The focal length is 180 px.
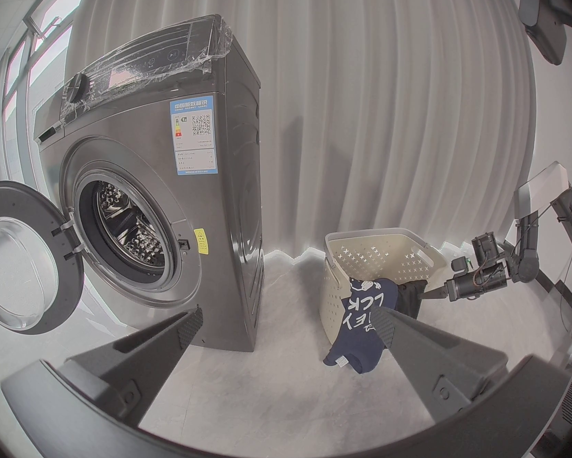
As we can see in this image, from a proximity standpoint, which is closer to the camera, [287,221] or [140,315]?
[140,315]

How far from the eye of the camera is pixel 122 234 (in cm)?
50.9

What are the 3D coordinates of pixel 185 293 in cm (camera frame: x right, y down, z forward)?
(-24.6, 16.1, 39.1)

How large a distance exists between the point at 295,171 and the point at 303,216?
0.238m

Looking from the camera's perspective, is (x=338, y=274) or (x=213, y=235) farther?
(x=338, y=274)

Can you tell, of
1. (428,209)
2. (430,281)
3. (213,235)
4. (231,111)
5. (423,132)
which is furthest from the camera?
(428,209)

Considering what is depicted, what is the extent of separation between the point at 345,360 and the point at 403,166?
35.96 inches

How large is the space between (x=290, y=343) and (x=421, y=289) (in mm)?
474

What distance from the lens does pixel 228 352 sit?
54.7 cm

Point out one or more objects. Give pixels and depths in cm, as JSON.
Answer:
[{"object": "washing machine", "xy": [159, 183], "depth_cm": 25.2}, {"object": "drum", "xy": [125, 231], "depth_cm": 52.7}]

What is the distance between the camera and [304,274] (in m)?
0.918

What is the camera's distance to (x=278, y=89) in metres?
0.645

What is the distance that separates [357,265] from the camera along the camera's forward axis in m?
0.683

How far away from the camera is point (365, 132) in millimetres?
674

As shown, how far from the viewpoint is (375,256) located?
2.218ft

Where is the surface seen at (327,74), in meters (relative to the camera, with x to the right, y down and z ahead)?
(0.190, -0.687, 0.620)

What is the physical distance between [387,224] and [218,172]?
0.991 metres

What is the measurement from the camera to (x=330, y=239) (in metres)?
0.587
